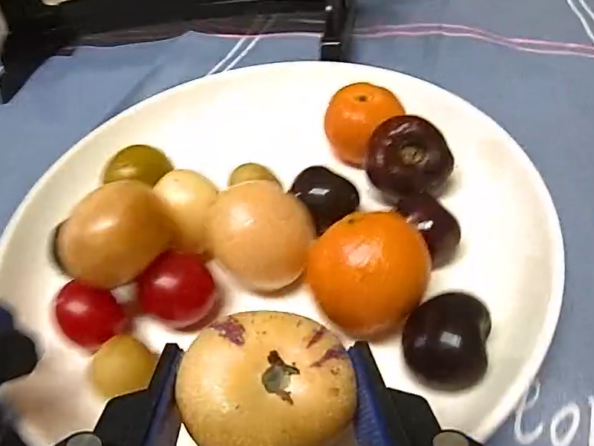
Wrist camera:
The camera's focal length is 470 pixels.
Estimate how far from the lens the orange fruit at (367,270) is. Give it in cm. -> About 15 cm from the camera.
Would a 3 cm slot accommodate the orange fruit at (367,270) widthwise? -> no
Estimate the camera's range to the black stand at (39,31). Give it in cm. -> It's roughly 44 cm from the lens.
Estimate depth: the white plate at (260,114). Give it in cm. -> I'd estimate 28 cm.
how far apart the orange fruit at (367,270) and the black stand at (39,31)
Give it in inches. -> Estimated: 18 in.
